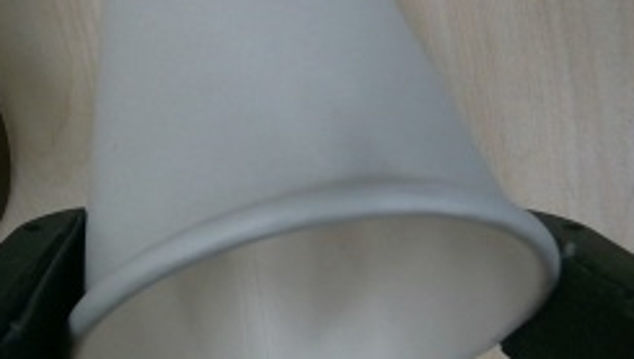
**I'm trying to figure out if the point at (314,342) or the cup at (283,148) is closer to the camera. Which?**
The cup at (283,148).

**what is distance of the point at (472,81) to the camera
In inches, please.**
About 7.8 inches.

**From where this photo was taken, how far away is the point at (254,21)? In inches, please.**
About 2.7 inches.

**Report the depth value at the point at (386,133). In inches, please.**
About 2.4 inches.

